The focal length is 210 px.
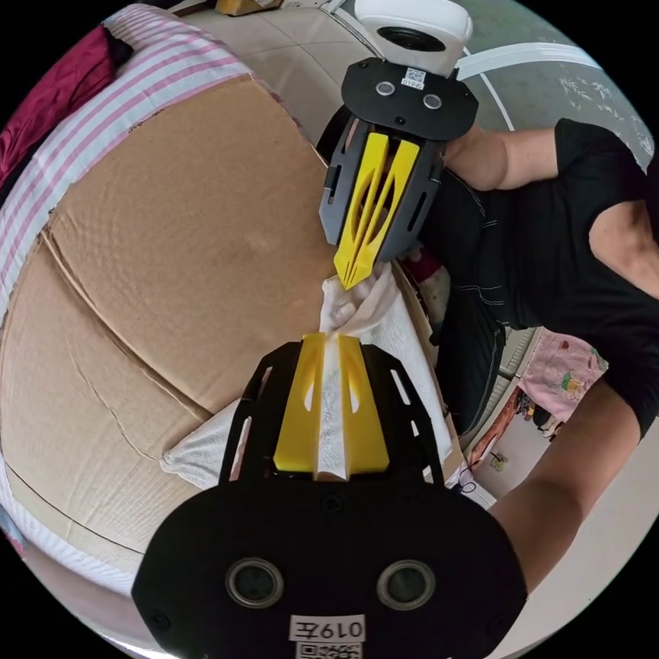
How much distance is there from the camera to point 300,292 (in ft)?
0.991

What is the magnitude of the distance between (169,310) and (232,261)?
4.03 inches

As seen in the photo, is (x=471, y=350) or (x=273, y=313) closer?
(x=273, y=313)

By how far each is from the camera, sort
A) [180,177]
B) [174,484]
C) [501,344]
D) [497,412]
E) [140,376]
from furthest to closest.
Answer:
1. [497,412]
2. [501,344]
3. [174,484]
4. [140,376]
5. [180,177]

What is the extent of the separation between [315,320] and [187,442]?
278 millimetres

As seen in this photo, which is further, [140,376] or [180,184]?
[140,376]

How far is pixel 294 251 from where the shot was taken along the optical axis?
283mm

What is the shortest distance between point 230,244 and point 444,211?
2.248ft

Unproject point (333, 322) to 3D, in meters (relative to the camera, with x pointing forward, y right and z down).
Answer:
(0.312, 0.006, -0.010)

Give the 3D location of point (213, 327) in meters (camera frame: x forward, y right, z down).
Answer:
(0.257, -0.152, -0.003)

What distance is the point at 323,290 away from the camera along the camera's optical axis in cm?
31.7

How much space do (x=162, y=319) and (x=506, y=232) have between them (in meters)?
0.973

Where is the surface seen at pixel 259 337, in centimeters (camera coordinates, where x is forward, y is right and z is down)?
(29.0, -9.8, 1.1)

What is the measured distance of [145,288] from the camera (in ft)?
0.664

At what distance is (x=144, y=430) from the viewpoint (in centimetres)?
23.4

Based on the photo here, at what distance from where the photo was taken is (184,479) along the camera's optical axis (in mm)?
285

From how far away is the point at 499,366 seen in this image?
806 millimetres

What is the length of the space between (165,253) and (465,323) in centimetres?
102.4

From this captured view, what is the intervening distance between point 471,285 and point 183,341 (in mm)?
982

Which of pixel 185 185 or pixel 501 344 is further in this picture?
pixel 501 344

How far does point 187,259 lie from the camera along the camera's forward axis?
0.221 meters

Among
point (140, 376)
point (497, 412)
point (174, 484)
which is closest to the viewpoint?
point (140, 376)

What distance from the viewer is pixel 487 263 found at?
25.84 inches
